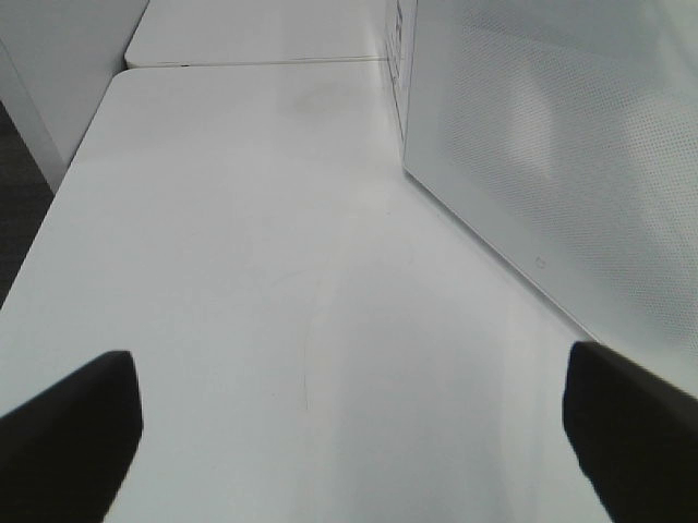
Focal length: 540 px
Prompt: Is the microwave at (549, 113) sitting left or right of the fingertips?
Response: right

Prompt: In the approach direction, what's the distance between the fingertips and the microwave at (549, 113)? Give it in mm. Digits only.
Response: 258

